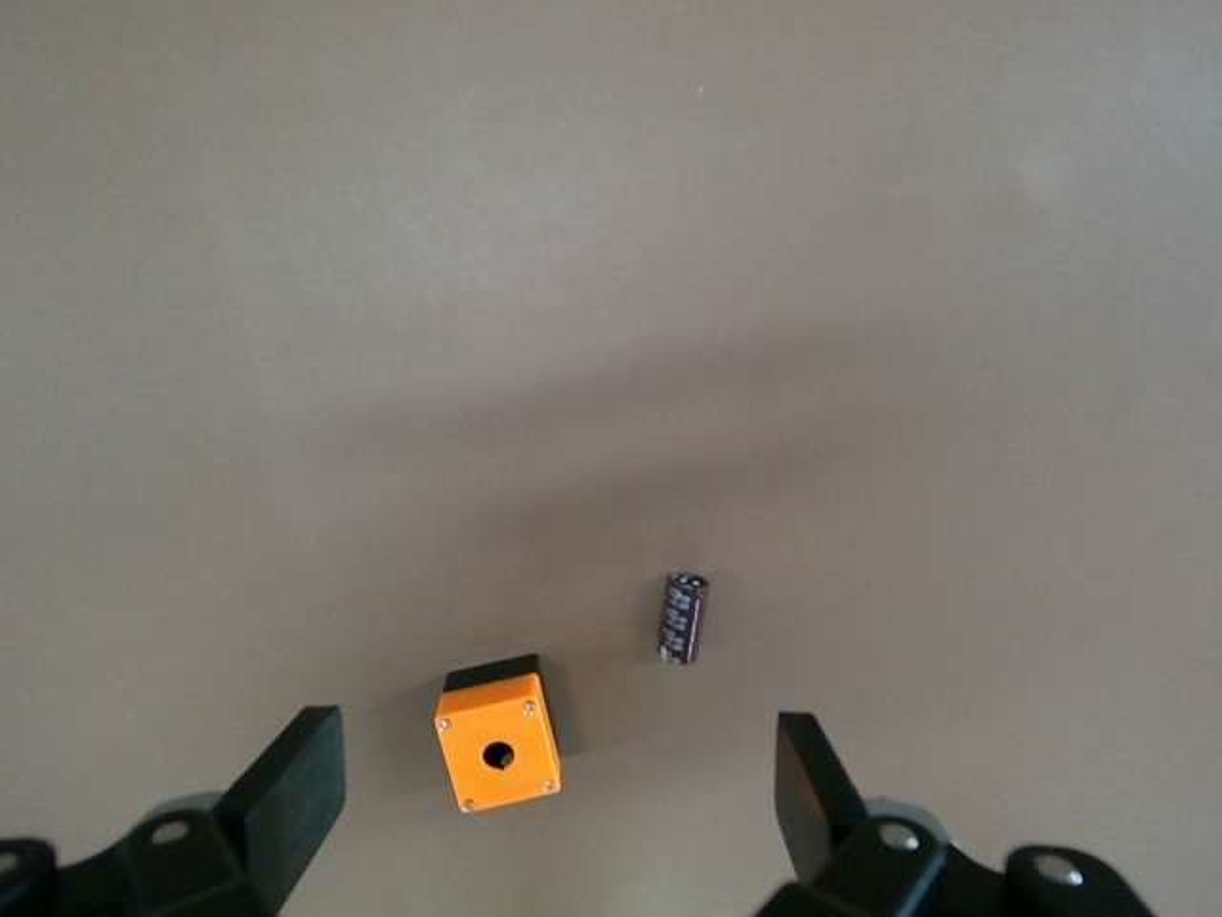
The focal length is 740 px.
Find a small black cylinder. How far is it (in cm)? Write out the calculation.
Position in the image: (684, 587)
Opposite edges: (676, 661), (689, 574)
Size in pixels = √((689 - 676)² + (661 - 574)²) = 88 px
True size ≈ 6.5 cm
Depth = focal length · true size / size in pixels = 740 · 6.5 / 88 = 54.7 cm
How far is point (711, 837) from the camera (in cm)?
61.0
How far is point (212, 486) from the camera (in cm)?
50.8
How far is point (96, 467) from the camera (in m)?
0.498
